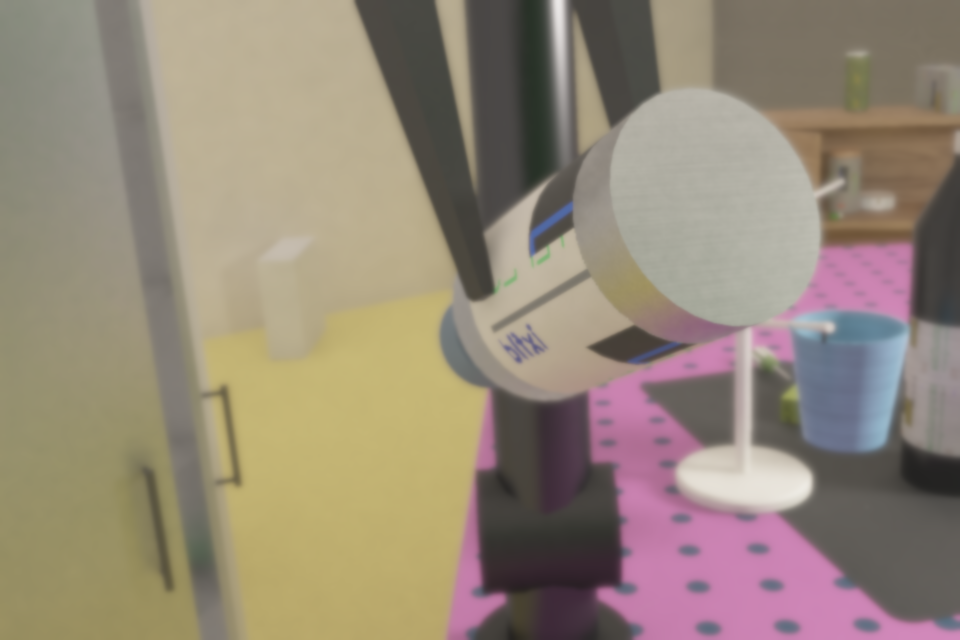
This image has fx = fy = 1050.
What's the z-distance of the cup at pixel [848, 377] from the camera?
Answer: around 30.7 inches
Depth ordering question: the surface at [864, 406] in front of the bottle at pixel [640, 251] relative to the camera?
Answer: no
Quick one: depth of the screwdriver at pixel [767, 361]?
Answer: around 48.3 inches
